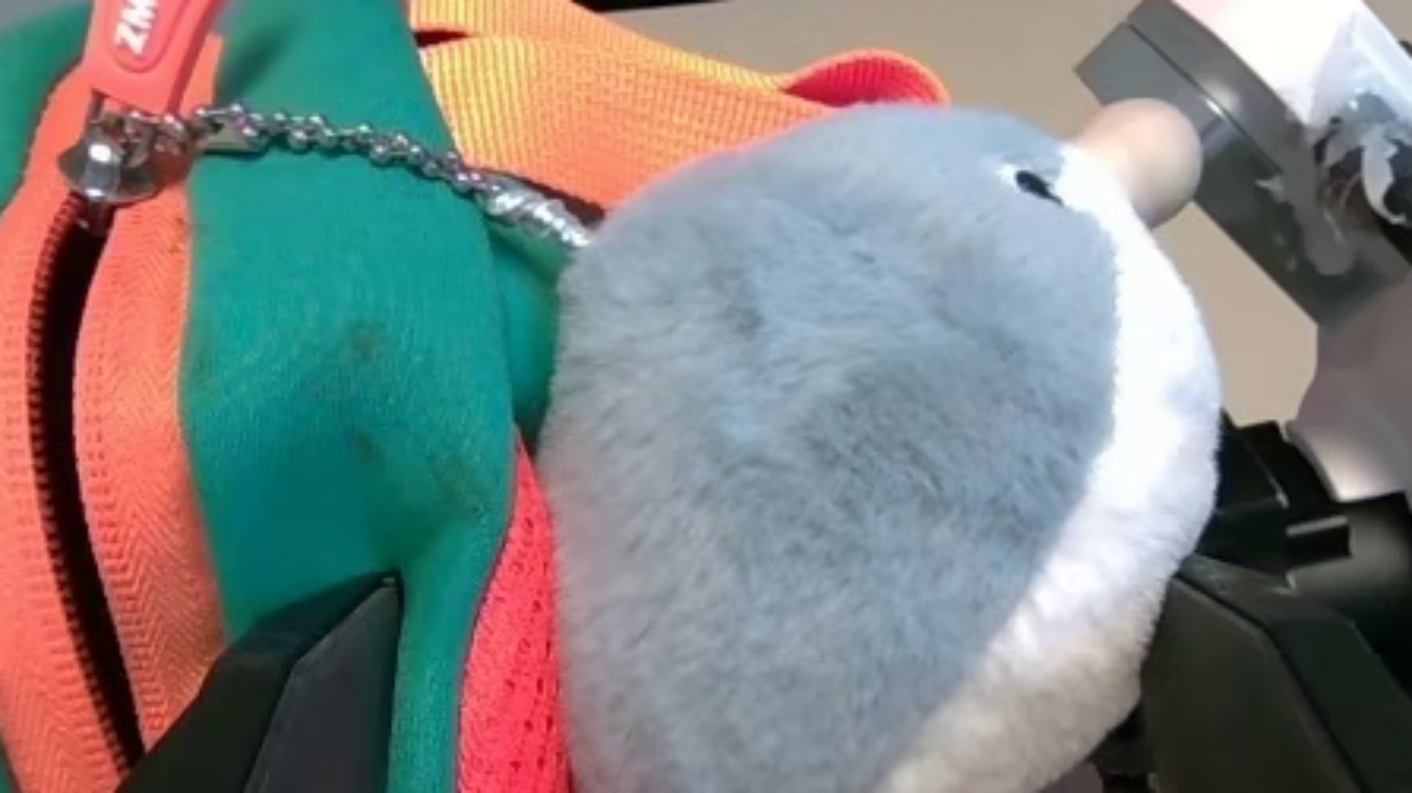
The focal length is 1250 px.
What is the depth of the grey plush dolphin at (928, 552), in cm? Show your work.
Actual size ≈ 6.0 cm
Opposite edges: (559, 584), (1201, 529)
Apparent size = √((1201 − 559)² + (584 − 529)²) = 644 px
Distance = focal length × actual size / apparent size = 1250 × 6.0 / 644 = 11.6 cm
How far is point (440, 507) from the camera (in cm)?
11.3
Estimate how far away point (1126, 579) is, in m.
0.114
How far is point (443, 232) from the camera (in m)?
0.118
